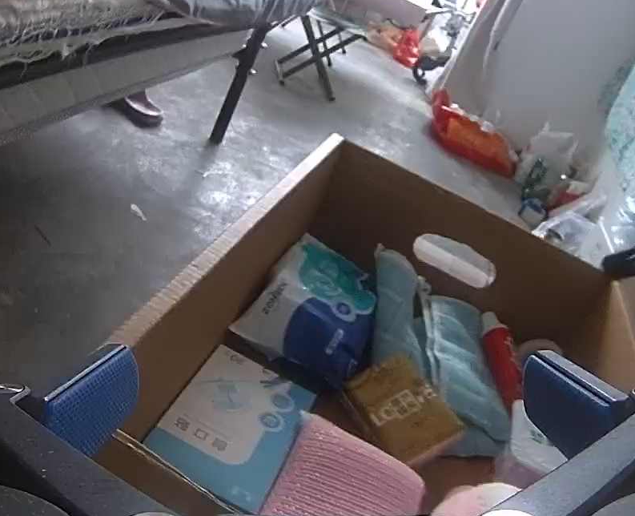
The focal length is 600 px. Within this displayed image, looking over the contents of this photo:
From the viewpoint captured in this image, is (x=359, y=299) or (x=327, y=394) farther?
(x=359, y=299)

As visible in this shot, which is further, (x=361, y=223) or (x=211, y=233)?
(x=211, y=233)

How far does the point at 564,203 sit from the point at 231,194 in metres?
1.356

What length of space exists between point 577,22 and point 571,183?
2.336 feet

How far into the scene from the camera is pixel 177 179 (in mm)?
1323

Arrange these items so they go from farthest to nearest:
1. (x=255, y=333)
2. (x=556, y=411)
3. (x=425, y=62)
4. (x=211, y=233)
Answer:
(x=425, y=62) > (x=211, y=233) > (x=255, y=333) > (x=556, y=411)

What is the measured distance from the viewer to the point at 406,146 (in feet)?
7.124

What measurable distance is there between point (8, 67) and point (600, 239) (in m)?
1.118

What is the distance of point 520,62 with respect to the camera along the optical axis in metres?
2.365

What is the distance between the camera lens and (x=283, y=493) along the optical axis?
0.289m

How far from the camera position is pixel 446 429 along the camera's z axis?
14.00 inches

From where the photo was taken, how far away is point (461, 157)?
7.574ft

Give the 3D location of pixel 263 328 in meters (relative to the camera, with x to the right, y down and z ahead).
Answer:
(-0.035, 0.045, 0.380)

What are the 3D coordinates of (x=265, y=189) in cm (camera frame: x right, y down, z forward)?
(-12.8, -16.7, 146.7)

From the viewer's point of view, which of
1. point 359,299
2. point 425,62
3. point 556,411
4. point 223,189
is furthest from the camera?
point 425,62

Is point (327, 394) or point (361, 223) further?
point (361, 223)

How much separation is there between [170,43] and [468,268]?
0.750 meters

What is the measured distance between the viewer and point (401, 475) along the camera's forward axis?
31.6 cm

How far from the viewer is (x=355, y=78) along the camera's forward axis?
8.637 feet

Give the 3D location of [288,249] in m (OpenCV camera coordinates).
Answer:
(-0.021, -0.006, 0.443)

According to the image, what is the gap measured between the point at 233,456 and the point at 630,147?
194.1 centimetres

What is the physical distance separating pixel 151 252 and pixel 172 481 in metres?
0.936

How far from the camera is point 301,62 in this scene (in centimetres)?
216.1
